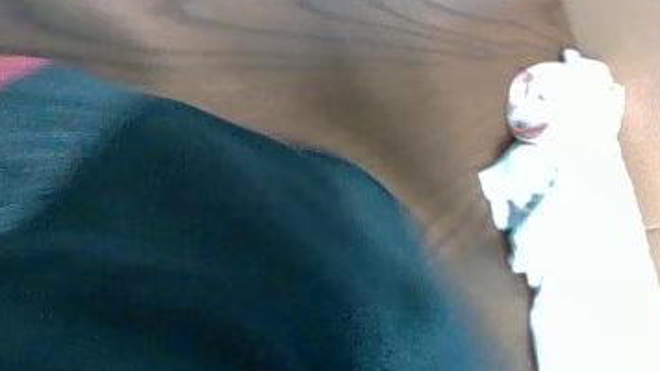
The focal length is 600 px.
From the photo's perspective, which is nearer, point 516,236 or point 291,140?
point 291,140

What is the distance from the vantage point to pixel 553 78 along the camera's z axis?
30.72 inches

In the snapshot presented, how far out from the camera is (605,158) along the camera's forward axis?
0.775 m

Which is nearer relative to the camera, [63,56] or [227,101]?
[63,56]

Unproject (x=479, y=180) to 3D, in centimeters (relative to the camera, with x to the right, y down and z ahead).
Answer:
(16.0, -0.5, 64.8)

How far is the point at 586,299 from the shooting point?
668 millimetres

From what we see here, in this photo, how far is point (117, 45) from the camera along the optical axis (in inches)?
15.75

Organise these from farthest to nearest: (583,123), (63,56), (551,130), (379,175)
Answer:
(583,123) → (551,130) → (379,175) → (63,56)

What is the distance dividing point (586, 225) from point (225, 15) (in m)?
0.465

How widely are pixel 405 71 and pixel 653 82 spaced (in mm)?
447

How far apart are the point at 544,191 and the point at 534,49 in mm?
257

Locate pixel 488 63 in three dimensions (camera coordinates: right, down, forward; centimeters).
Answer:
(18.8, -14.4, 71.8)

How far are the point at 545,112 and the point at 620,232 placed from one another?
18.4 centimetres

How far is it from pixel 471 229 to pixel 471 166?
0.232 feet

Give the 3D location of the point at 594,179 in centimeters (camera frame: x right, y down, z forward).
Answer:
(31.6, -0.8, 72.3)

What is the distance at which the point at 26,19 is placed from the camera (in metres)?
0.363

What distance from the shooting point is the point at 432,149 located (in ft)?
1.984

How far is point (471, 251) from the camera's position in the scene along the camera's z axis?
23.95 inches

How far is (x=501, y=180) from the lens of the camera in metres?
0.651

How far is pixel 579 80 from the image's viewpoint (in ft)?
2.697

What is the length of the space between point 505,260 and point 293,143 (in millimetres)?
293

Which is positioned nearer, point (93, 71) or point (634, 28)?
point (93, 71)

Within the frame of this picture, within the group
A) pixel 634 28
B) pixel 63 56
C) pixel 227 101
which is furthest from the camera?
pixel 634 28
